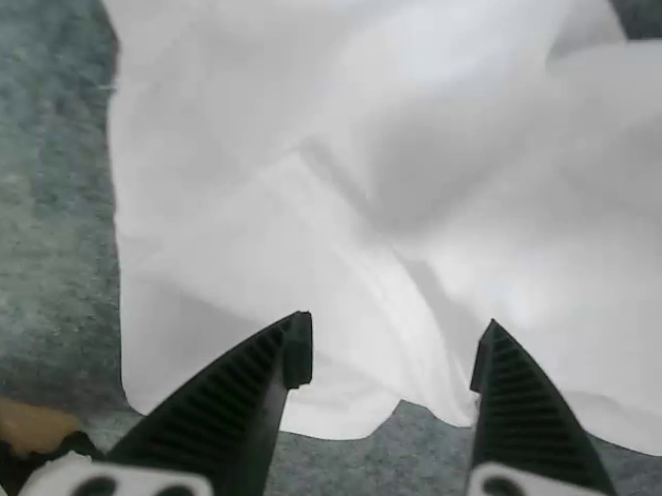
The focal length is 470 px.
The spot at 600,108 is less than 69mm from camera, true?

no

Report the point-to-point distance between the spot at 600,108 and the spot at 582,380. Roughly is fine.

113mm

So which is further, the spot at 85,68 or the spot at 88,248?

the spot at 88,248

What is the distance between the camera and the spot at 355,72? Roughly is fine.

143mm

Which one is closer to the lens, the spot at 625,350 or the spot at 18,173, in this image?

the spot at 18,173

Range to the spot at 582,380? Roughly is fine.

196mm

What's the straight distance from the spot at 625,350 over to the spot at 355,72? Roughly is fine.

152mm

